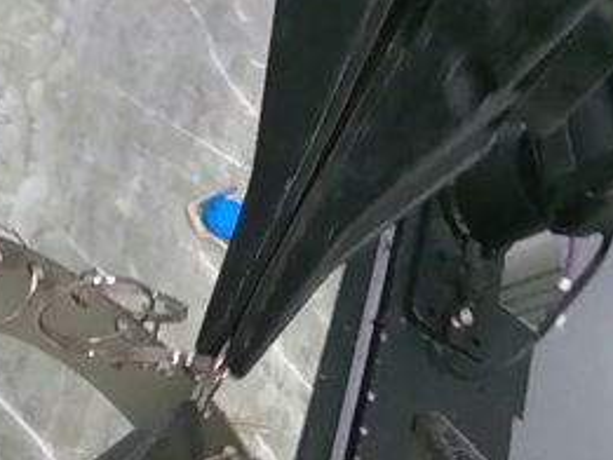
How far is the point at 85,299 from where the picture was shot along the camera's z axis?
0.18m

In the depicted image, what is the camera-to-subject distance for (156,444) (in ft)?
0.40

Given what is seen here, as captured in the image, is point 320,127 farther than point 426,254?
No

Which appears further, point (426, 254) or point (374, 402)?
point (426, 254)

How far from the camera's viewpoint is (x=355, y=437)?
485mm

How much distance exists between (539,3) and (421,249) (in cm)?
42.8

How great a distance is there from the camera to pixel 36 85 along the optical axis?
1.416ft

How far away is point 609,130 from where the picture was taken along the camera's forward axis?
492 mm

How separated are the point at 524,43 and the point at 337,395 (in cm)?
37.4

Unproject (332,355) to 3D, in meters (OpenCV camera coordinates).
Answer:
(0.014, 0.069, 0.497)

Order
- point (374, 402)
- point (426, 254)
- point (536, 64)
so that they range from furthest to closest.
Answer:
point (426, 254)
point (374, 402)
point (536, 64)

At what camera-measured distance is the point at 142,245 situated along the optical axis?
1.439ft

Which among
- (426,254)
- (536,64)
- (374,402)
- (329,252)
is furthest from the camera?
(426,254)

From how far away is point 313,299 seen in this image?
0.50 m

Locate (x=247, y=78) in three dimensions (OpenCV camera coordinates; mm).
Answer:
(-32, -82, 519)

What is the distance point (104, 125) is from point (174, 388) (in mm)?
281

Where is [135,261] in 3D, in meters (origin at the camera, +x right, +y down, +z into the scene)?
(-0.080, 0.015, 0.433)

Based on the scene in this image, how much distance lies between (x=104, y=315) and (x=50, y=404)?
0.21 metres

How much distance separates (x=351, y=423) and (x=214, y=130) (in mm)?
172

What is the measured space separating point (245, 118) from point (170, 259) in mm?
103

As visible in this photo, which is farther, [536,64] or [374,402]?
[374,402]

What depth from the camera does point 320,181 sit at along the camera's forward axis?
0.16 meters

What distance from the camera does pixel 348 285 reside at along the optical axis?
1.710 ft
